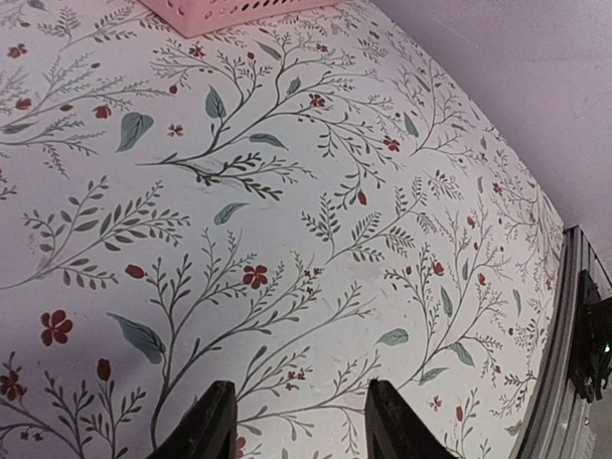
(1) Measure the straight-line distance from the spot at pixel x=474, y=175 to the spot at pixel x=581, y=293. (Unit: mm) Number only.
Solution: 242
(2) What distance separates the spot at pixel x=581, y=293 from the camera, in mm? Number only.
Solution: 358
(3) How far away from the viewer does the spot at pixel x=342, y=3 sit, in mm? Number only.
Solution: 404
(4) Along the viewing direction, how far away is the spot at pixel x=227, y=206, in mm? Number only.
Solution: 189
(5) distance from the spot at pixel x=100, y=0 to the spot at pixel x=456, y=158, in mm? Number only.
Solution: 380
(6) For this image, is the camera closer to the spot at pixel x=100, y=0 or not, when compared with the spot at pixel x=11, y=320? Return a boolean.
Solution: False
